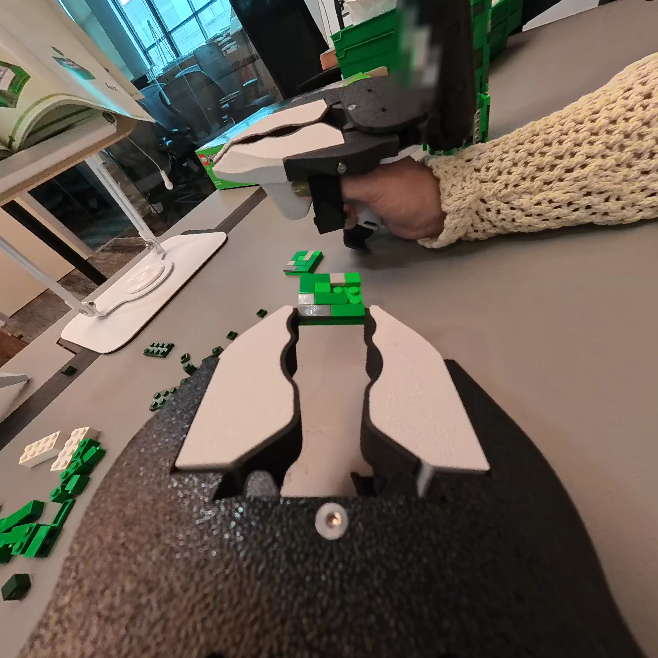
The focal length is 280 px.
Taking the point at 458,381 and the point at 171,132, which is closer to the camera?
the point at 458,381

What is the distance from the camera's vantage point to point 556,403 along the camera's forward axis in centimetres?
13.9

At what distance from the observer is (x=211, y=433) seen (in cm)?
6.9

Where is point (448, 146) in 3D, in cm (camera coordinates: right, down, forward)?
(9.0, -13.8, 20.8)

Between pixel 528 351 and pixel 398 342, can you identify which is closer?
pixel 398 342

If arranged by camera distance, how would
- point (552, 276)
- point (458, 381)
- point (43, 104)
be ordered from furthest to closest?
point (43, 104) > point (552, 276) > point (458, 381)

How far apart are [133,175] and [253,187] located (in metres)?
2.944

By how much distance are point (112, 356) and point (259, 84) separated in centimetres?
430.7

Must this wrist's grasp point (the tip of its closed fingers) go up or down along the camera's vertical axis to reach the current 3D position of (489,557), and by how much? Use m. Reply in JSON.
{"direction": "down", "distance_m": 0.047}

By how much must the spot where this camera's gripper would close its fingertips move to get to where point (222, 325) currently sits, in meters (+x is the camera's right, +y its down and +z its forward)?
(-0.106, 0.006, 0.130)

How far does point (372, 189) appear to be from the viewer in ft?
0.649

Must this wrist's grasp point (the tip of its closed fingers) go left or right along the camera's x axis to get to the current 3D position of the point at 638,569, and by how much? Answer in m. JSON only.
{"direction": "right", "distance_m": 0.109}

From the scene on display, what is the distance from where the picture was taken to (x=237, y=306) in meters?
0.288

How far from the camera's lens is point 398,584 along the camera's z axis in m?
0.042

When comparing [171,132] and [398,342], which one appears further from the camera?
[171,132]

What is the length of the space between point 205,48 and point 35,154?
4.481 meters

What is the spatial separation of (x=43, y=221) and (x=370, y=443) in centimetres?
402.2

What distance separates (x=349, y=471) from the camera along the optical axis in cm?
15.0

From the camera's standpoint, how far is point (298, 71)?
3.975ft

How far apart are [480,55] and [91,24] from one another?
722.9 cm

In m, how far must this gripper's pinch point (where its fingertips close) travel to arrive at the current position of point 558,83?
0.508

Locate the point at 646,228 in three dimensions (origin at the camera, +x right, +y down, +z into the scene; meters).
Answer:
(0.215, -0.068, 0.187)

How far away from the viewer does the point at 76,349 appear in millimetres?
341

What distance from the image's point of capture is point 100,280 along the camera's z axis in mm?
1263

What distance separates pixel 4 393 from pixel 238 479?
450 millimetres

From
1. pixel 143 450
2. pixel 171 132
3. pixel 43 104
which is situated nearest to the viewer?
pixel 143 450

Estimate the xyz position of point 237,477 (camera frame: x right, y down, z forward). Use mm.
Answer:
(-21, 34, 63)
